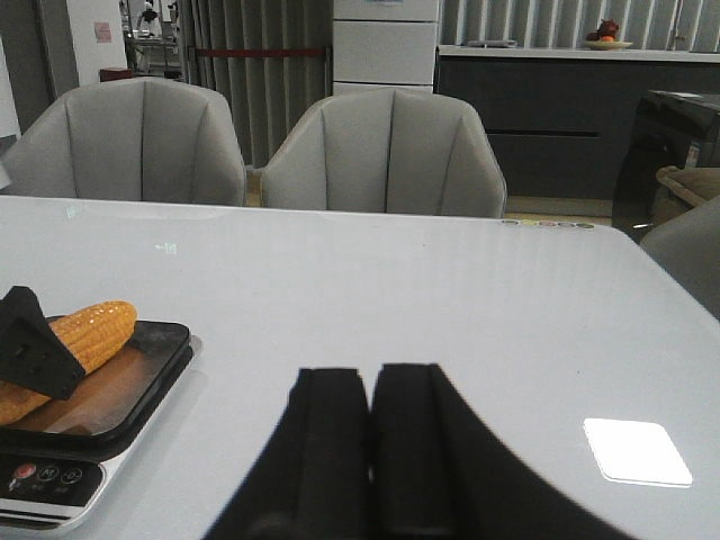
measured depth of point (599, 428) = 42.0 cm.
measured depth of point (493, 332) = 55.0 cm.
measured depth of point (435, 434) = 9.6 cm.
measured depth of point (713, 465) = 38.6 cm.
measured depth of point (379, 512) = 8.0 cm.
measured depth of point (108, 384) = 39.0 cm.
